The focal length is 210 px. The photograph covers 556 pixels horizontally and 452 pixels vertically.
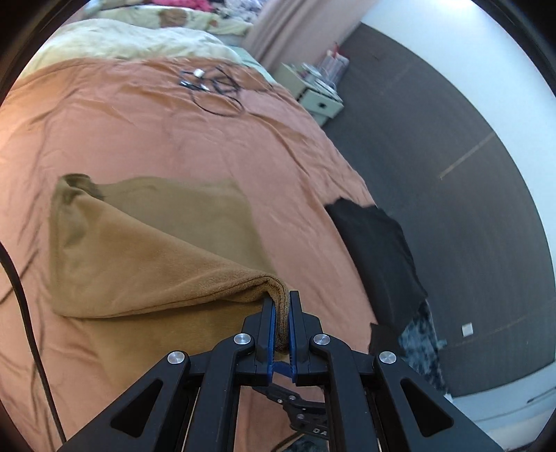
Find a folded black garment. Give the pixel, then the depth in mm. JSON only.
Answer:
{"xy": [378, 257], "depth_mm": 449}

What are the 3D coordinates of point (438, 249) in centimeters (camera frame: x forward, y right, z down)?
(111.1, 105.4, 6.5)

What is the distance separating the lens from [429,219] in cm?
112.6

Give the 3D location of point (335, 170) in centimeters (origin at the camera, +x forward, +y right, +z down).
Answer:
(60.5, 17.3, -21.0)

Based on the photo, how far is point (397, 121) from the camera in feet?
3.664

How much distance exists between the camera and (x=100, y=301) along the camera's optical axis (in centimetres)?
15.7

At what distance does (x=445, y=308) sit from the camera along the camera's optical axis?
109.7 cm

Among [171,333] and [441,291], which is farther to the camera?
[441,291]

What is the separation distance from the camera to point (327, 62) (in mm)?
1146

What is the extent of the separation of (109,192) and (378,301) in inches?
20.68

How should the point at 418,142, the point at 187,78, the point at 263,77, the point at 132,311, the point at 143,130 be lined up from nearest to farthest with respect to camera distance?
the point at 132,311 → the point at 143,130 → the point at 187,78 → the point at 263,77 → the point at 418,142

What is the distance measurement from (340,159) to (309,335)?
0.696 meters

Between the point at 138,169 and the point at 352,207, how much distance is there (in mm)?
480

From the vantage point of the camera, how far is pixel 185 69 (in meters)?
0.485

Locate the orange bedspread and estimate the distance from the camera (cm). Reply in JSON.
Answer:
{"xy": [146, 121], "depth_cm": 35.4}

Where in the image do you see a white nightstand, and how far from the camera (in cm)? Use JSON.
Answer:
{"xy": [320, 96], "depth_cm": 118.3}

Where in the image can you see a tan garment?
[149, 250]

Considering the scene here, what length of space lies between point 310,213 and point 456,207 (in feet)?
3.781

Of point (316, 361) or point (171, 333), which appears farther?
point (171, 333)

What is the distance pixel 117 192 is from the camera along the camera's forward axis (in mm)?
237

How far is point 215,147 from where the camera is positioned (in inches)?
16.41
